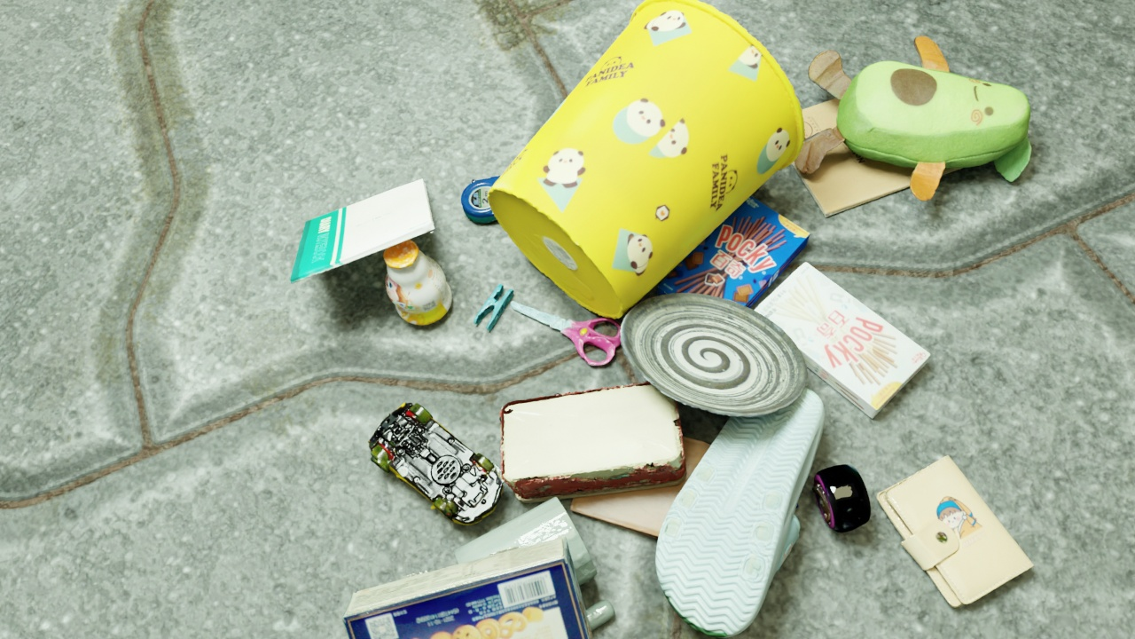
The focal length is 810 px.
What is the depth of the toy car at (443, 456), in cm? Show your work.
Endpoints: (381, 421), (493, 511)
True size ~ 14.0 cm
Size in the image = sqrt((493 - 381)**2 + (511 - 421)**2) = 144 px
Depth = focal length * true size / size in the image = 810 * 14.0 / 144 = 78.8 cm
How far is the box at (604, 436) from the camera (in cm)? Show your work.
Endpoints: (500, 454), (682, 432)
True size ~ 17.0 cm
Size in the image = sqrt((682 - 500)**2 + (454 - 432)**2) = 183 px
Depth = focal length * true size / size in the image = 810 * 17.0 / 183 = 75.2 cm
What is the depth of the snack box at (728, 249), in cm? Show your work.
Endpoints: (659, 294), (758, 200)
True size ~ 14.6 cm
Size in the image = sqrt((758 - 659)**2 + (294 - 200)**2) = 137 px
Depth = focal length * true size / size in the image = 810 * 14.6 / 137 = 86.3 cm
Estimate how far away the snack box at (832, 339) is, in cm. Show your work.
Endpoints: (776, 287), (902, 387)
True size ~ 16.2 cm
Size in the image = sqrt((902 - 776)**2 + (387 - 287)**2) = 161 px
Depth = focal length * true size / size in the image = 810 * 16.2 / 161 = 81.5 cm
